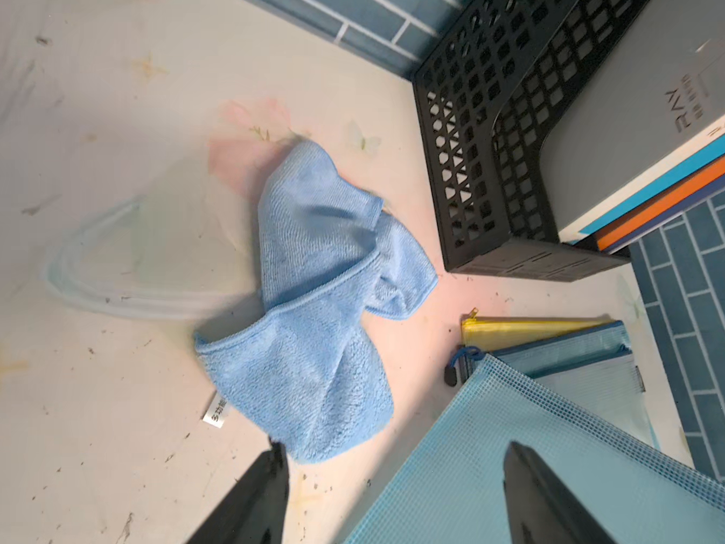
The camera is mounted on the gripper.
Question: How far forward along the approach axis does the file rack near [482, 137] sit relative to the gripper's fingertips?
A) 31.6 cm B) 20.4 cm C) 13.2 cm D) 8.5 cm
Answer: A

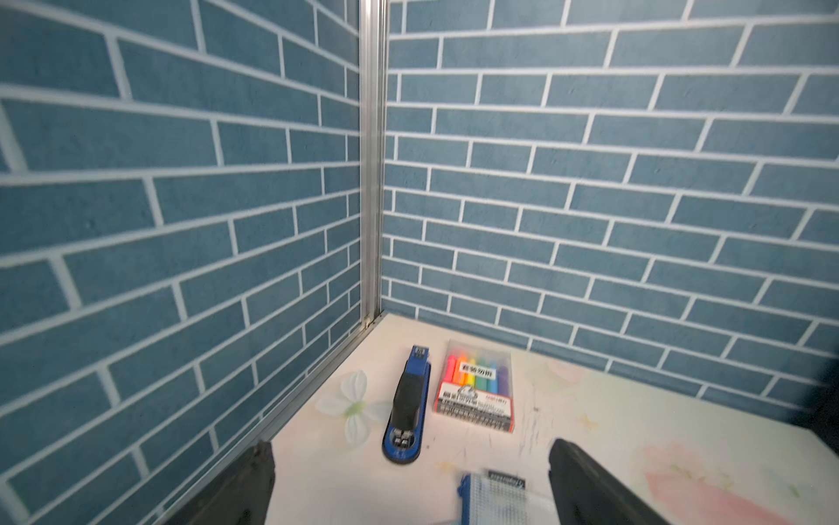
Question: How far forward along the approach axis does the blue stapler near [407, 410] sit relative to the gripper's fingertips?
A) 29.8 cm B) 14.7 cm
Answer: B

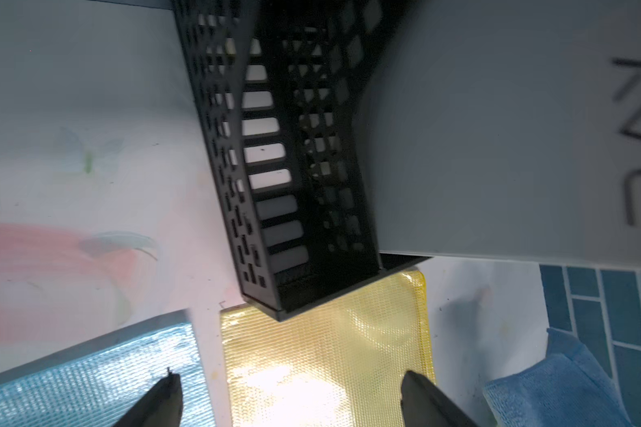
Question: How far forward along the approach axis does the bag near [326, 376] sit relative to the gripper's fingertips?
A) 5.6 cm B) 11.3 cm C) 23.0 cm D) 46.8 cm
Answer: B

